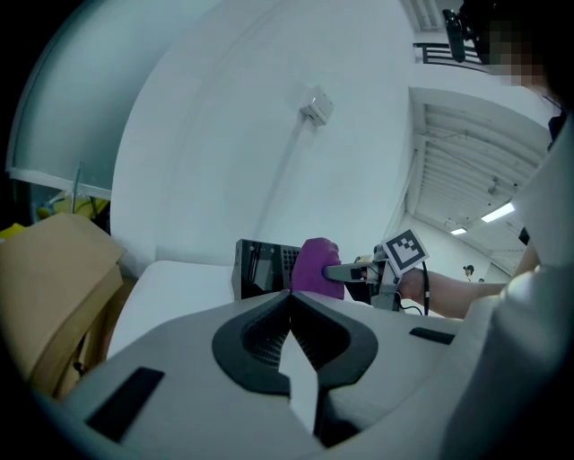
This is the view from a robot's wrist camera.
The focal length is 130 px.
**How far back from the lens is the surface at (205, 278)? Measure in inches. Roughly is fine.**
approx. 10 inches

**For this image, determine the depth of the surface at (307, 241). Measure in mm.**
approx. 307 millimeters

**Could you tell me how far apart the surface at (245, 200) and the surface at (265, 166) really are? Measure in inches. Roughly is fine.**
approx. 4 inches

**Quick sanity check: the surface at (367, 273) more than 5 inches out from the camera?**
yes

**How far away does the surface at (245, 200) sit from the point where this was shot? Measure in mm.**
approx. 329 millimeters

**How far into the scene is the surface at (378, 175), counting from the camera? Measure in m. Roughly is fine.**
approx. 0.76 meters

